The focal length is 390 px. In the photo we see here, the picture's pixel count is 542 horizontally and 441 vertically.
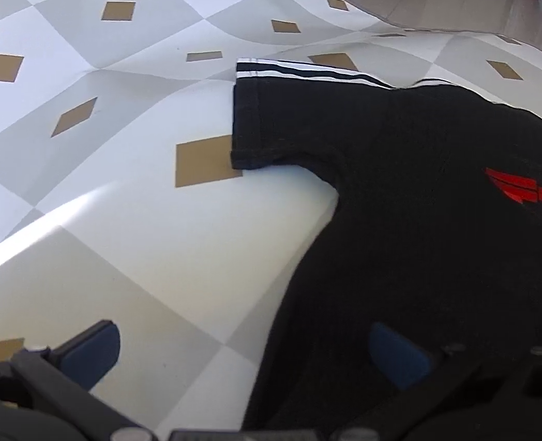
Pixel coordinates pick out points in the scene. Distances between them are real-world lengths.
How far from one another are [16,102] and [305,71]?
0.317 metres

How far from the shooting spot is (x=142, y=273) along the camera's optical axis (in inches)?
7.68

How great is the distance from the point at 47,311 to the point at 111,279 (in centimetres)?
4.0

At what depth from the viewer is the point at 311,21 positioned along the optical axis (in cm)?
59.8

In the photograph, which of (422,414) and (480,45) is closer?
(422,414)

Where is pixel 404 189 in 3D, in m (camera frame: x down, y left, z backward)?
(-0.019, -0.079, -0.217)

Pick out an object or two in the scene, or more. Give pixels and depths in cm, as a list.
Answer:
- checked tabletop (56, 199): 23.4 cm

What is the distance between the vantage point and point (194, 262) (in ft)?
0.658

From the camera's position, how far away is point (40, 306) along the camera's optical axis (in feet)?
0.584

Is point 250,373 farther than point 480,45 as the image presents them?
No

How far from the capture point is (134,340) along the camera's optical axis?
0.170 metres

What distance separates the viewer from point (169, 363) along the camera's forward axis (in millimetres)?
164

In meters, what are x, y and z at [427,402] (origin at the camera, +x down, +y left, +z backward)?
(0.037, -0.033, -0.069)

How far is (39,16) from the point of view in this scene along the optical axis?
404 mm

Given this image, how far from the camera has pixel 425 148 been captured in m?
0.247

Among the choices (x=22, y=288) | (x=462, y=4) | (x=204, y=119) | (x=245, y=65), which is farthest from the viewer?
(x=462, y=4)

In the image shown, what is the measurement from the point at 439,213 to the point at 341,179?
61 millimetres

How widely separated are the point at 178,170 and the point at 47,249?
0.321 ft
